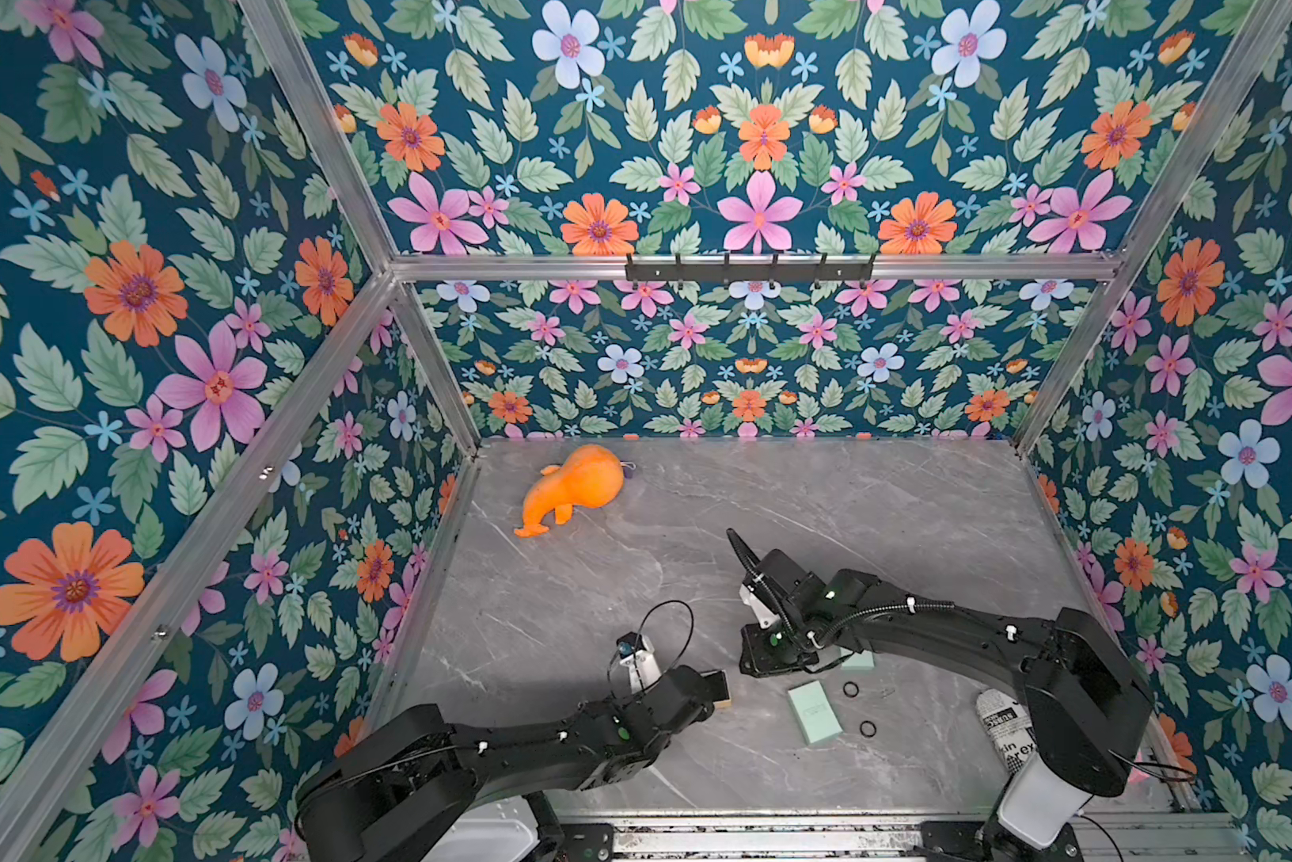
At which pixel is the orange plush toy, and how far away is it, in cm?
(592, 476), 108.3 cm
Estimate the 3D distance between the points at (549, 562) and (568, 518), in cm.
9.4
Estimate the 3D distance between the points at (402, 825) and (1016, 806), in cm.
58.6
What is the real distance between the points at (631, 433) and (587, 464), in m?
0.21
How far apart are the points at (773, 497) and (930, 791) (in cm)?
55.7
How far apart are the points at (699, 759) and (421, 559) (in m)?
0.65
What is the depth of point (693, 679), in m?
0.70
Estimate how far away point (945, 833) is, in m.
0.76
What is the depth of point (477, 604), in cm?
99.7
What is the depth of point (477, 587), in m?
1.01
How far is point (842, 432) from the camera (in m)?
1.24
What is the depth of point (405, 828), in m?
0.42
